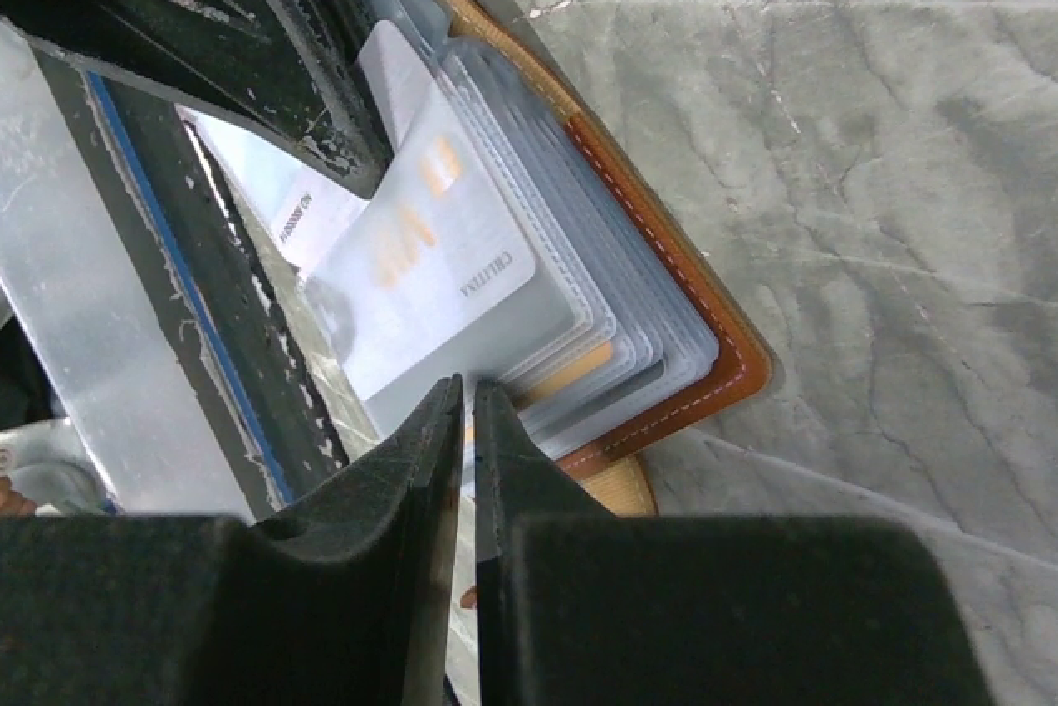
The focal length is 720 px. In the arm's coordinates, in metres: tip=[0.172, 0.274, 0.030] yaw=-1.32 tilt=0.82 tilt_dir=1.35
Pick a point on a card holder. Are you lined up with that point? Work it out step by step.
Card holder: pixel (739, 374)
Going straight down, the gripper lands at: (538, 351)
Gap right in the image ~ 0.047 m
Gap up in the image ~ 0.019 m (measured in the arm's xy plane; from this camera angle, the point appears below the landing spot)
Image right, in the arm's axes = (cos(yaw), sin(yaw)) = (cos(-1.32), sin(-1.32)) = (0.248, -0.969)
Image up, in the arm's axes = (-sin(yaw), cos(yaw)) = (0.969, 0.248)
Move = gap right * image right + gap up * image up = 0.047 * (0.248, -0.969) + 0.019 * (0.969, 0.248) = (0.030, -0.041) m
Target = tip + move = (0.172, 0.274) + (0.030, -0.041) = (0.202, 0.233) m
Length of the move = sqrt(0.030**2 + (-0.041)**2) = 0.051 m
Lined up (within 0.02 m)? 0.051 >= 0.02, so no
